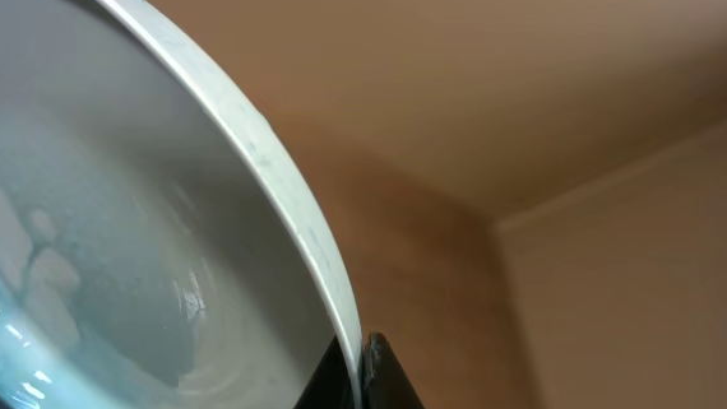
Query: Please compute the straight-line distance between the plate at pixel 96,214 and the spot at 32,126. Roughly is fine. Write numbers in words.
Result: Three centimetres.
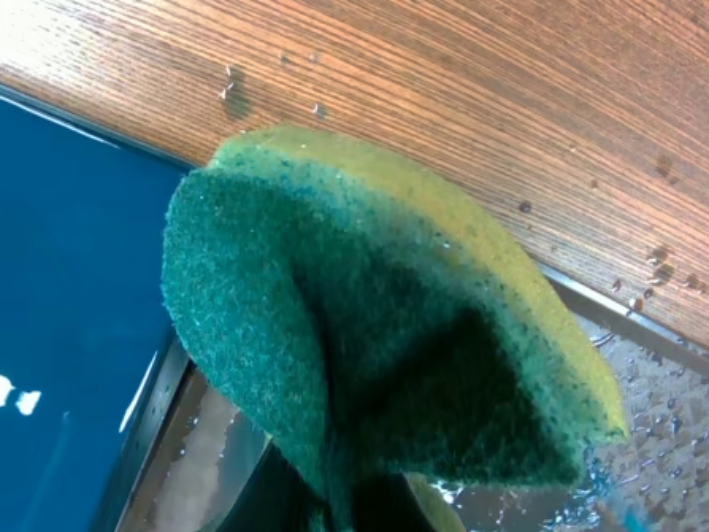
Query: Please compute the straight-line distance between the sponge at pixel 364,324 and the spot at 454,142. Roughly is fine. Write numbers in words.
Result: Seventeen centimetres.
